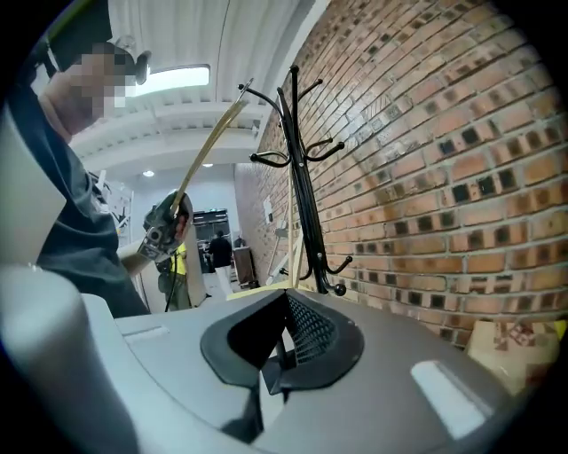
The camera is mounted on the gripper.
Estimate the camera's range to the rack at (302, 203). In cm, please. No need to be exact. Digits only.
35

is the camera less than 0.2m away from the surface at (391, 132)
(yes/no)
No

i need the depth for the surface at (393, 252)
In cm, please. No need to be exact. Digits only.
39

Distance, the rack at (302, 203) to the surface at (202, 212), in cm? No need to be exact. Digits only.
585

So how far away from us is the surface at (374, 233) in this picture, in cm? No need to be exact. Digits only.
46

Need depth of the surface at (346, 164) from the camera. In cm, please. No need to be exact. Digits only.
53

